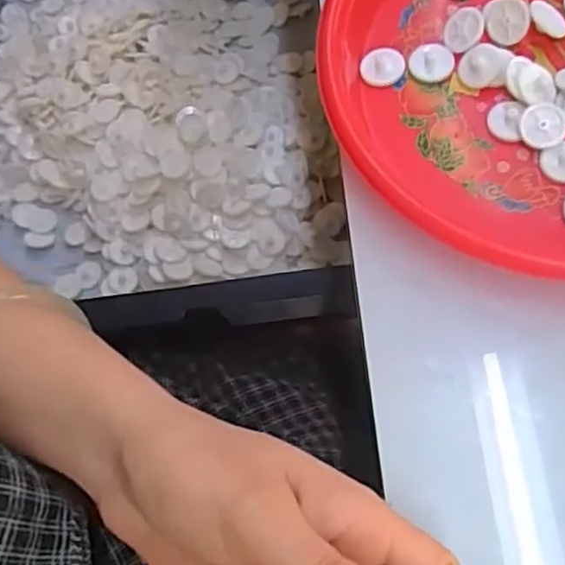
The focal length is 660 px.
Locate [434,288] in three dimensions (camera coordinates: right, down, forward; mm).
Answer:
(65, 2, 275)

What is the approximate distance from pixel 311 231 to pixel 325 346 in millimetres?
92

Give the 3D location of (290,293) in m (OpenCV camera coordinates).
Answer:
(0.006, 0.007, 0.406)

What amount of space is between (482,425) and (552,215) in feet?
0.329

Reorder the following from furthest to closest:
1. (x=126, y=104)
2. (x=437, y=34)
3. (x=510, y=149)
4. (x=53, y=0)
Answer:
(x=53, y=0)
(x=126, y=104)
(x=437, y=34)
(x=510, y=149)

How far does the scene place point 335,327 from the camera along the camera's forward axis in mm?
476

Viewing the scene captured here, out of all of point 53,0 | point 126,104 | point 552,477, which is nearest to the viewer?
point 552,477

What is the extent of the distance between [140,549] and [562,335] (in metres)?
0.182

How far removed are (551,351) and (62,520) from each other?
0.655 feet

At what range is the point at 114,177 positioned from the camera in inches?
21.17

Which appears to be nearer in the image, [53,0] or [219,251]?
[219,251]

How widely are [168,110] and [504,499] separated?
1.365ft

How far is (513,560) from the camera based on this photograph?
0.779ft

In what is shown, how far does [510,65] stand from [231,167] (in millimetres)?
253

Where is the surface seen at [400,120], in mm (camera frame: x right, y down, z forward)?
(58, -78, 317)

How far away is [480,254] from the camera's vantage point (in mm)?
257

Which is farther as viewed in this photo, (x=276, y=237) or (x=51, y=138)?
(x=51, y=138)

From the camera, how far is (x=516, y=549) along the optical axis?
0.239 m

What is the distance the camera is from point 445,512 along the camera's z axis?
250 millimetres

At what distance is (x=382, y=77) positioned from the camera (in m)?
0.329

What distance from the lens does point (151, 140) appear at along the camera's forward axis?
1.778 feet

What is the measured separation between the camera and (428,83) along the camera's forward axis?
322mm

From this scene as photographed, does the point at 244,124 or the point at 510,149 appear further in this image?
the point at 244,124
